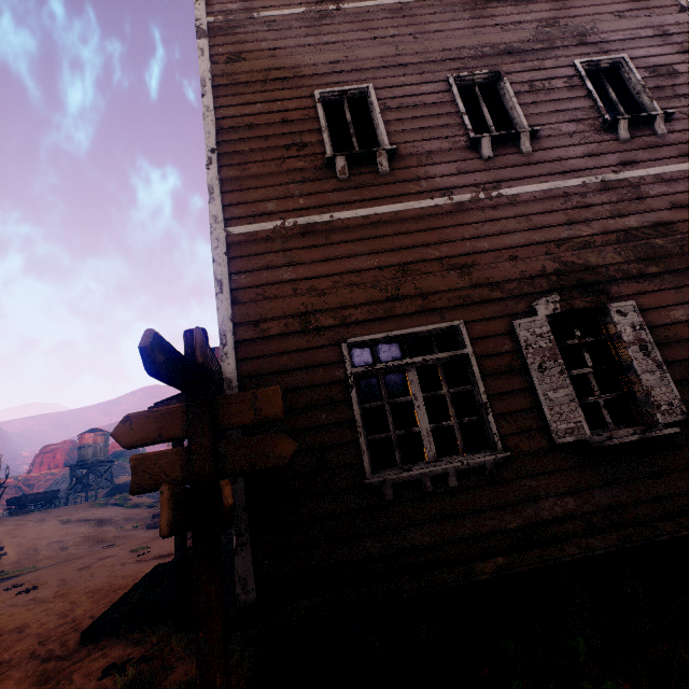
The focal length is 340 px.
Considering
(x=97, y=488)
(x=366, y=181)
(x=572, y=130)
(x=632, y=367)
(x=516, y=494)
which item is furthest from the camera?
(x=97, y=488)

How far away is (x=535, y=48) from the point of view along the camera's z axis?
5375 millimetres

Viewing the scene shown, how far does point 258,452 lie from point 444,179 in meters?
4.11

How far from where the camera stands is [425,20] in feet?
18.2

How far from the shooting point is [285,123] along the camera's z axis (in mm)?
4859

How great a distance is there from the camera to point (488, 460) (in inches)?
135

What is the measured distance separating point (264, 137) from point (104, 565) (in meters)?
14.6

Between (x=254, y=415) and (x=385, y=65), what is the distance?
5577mm

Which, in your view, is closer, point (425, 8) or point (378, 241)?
point (378, 241)

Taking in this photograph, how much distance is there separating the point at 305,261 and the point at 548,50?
528 cm

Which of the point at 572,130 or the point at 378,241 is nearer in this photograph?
the point at 378,241

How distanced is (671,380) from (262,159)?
5.53 metres

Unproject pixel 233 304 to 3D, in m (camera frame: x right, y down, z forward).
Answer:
(-1.30, -0.47, 4.00)

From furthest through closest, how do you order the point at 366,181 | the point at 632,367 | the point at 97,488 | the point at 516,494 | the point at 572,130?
the point at 97,488 → the point at 572,130 → the point at 366,181 → the point at 632,367 → the point at 516,494

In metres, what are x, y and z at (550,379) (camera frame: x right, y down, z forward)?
(2.22, 0.38, 3.71)

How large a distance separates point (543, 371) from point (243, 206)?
161 inches

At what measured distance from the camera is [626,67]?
5281 millimetres

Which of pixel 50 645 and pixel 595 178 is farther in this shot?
pixel 50 645

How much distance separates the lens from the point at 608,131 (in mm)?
4883

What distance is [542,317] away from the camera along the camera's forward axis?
3910 millimetres

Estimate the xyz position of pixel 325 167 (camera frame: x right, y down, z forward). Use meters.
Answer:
(-0.25, -2.38, 4.63)

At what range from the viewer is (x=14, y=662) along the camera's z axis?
546cm

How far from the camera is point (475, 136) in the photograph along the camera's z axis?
4617mm
